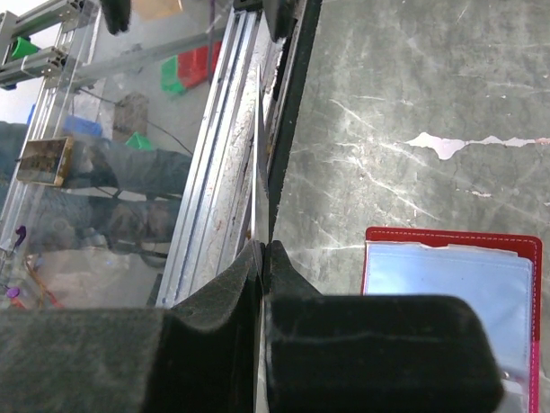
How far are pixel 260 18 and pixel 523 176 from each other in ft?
0.986

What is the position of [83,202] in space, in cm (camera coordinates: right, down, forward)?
(-27.8, -0.7, 51.2)

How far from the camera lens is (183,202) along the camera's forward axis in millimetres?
377

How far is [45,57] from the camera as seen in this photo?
25.27 inches

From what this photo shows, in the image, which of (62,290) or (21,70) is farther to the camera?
(21,70)

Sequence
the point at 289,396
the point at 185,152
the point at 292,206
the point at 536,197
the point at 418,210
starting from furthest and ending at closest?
the point at 185,152, the point at 292,206, the point at 418,210, the point at 536,197, the point at 289,396

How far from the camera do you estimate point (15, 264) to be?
1.928 feet

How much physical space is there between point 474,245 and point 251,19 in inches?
12.70

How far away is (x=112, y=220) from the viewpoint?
46.0cm

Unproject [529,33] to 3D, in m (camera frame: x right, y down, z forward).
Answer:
(0.171, -0.116, 0.231)

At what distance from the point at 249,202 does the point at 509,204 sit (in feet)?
0.680

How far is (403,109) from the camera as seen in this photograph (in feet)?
0.877

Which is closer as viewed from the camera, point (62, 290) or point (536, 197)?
point (536, 197)

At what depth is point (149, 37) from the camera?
1.690ft

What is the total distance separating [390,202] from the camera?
257 millimetres

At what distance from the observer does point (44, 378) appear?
31 mm

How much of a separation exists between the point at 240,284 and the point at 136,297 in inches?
13.80

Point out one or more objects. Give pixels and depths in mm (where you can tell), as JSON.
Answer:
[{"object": "thin card", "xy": [257, 161]}, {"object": "holder", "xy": [417, 270], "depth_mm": 227}]
